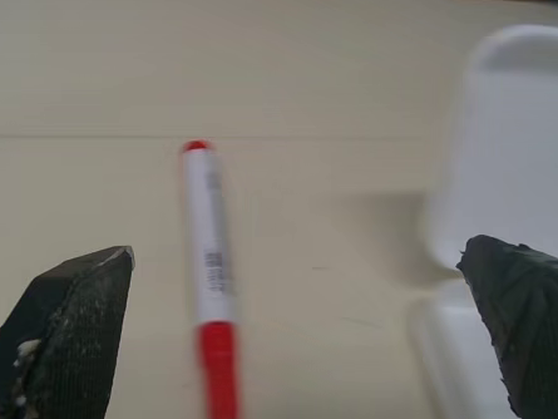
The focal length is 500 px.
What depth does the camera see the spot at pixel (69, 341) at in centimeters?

6.8

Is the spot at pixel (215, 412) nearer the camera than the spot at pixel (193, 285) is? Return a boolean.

True

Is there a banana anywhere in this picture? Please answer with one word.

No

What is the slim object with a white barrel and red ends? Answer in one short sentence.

It is a marker pen.

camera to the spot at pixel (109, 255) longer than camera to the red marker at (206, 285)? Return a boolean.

False

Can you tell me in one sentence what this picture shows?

A slightly blurry view from a gripper shows a red and white marker lying on a pale surface, with white plastic-looking items at the right and the dark gripper fingertips at both sides.

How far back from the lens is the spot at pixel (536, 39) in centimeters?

17.4

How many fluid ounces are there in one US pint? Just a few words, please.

16 US fluid ounces

